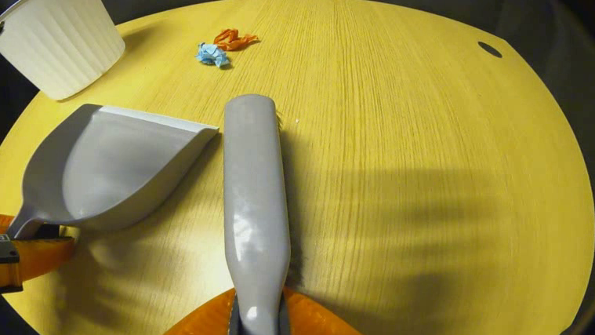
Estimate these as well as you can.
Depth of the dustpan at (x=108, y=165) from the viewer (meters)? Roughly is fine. Approximately 0.21 meters
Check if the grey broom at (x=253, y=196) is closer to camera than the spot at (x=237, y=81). Yes
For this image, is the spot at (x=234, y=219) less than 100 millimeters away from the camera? No
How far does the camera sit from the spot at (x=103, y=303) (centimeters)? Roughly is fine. Approximately 14 centimeters
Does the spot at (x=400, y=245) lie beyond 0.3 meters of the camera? No
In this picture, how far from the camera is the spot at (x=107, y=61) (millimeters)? Approximately 316 millimeters
